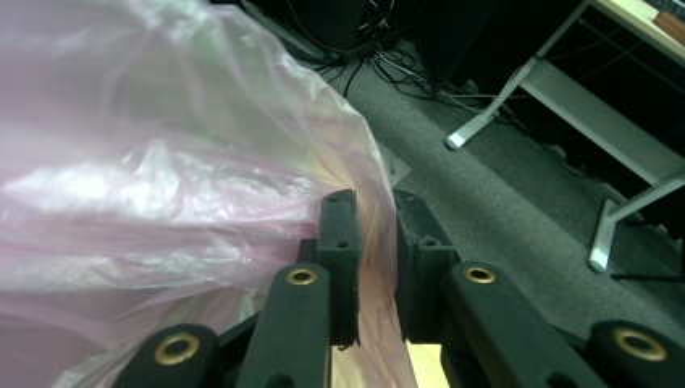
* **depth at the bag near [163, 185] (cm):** 16.0
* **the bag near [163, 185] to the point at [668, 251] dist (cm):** 219.2
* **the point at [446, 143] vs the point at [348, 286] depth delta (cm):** 147.2
